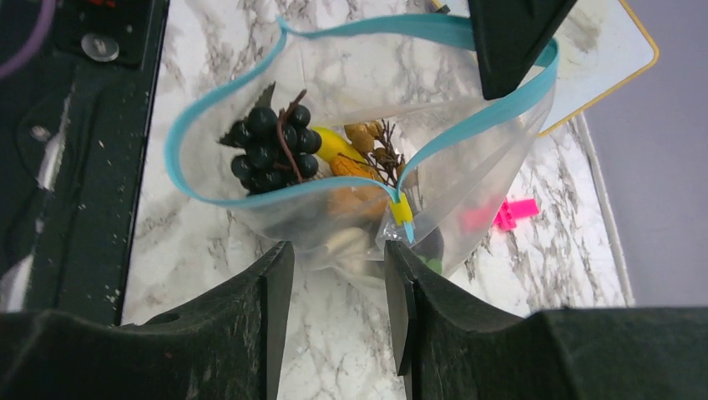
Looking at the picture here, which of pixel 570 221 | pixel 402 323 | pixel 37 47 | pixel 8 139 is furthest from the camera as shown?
pixel 570 221

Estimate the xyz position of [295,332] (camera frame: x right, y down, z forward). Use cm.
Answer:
(-5.9, 12.6, 34.8)

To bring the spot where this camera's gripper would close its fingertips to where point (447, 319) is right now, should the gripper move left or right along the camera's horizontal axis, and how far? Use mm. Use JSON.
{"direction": "right", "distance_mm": 24}

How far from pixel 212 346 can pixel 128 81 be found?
37.8cm

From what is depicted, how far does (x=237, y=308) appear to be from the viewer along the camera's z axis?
0.260 ft

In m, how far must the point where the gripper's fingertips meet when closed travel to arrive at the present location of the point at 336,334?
0.245

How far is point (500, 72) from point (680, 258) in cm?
62.8

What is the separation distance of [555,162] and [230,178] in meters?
0.536

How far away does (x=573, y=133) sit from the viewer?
26.43 inches

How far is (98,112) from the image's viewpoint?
32.9 centimetres

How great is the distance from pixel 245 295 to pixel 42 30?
398 millimetres

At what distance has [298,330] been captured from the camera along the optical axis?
13.77 inches

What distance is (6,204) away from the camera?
10.97 inches

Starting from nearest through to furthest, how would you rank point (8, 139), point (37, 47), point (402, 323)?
point (402, 323), point (8, 139), point (37, 47)

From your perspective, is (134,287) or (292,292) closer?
(134,287)

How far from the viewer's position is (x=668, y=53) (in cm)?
60.7

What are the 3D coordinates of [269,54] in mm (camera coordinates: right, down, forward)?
(-101, -171, 417)

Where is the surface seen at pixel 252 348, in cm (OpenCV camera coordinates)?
(-2.5, 3.5, 8.6)

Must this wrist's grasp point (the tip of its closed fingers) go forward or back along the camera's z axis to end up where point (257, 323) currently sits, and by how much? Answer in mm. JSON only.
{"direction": "back", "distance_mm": 59}

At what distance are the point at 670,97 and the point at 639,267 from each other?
0.956 ft

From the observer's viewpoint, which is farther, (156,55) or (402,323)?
(156,55)

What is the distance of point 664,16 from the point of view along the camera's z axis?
61.7cm

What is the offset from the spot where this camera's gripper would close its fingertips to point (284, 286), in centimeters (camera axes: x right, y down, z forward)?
(-1.8, 1.1, -2.4)

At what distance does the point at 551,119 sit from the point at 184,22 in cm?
51.7

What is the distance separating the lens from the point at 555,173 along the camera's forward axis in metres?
0.609

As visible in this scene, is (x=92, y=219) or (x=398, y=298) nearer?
(x=398, y=298)

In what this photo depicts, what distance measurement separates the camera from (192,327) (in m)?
0.063
